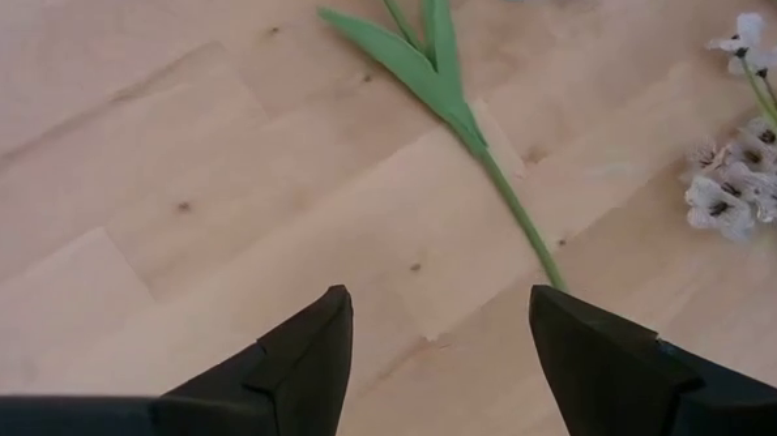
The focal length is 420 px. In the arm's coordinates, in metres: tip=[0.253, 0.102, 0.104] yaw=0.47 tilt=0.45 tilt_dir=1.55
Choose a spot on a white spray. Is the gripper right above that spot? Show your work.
White spray: at (751, 195)
Where the gripper would land: (373, 284)
Error right in the image ~ 0.199 m
Error up in the image ~ 0.047 m
Image right, in the arm's axes = (cos(yaw), sin(yaw)) = (cos(0.47), sin(0.47)) = (0.892, 0.453)
Image up, in the arm's axes = (-sin(yaw), cos(yaw)) = (-0.453, 0.892)
Move = error right * image right + error up * image up = 0.199 * (0.892, 0.453) + 0.047 * (-0.453, 0.892) = (0.156, 0.132) m
Goal = tip + move = (0.253, 0.102) + (0.156, 0.132) = (0.409, 0.234) m
Distance to move = sqrt(0.156**2 + 0.132**2) = 0.204 m
Lined up (within 0.02 m)? 0.204 >= 0.02, so no
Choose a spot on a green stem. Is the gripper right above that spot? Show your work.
Green stem: at (503, 195)
Where the gripper would land: (373, 284)
Error right in the image ~ 0.070 m
Error up in the image ~ 0.047 m
Image right, in the arm's axes = (cos(yaw), sin(yaw)) = (cos(0.47), sin(0.47)) = (0.892, 0.453)
Image up, in the arm's axes = (-sin(yaw), cos(yaw)) = (-0.453, 0.892)
Move = error right * image right + error up * image up = 0.070 * (0.892, 0.453) + 0.047 * (-0.453, 0.892) = (0.041, 0.074) m
Goal = tip + move = (0.253, 0.102) + (0.041, 0.074) = (0.294, 0.176) m
Distance to move = sqrt(0.041**2 + 0.074**2) = 0.085 m
Lined up (within 0.02 m)? 0.085 >= 0.02, so no
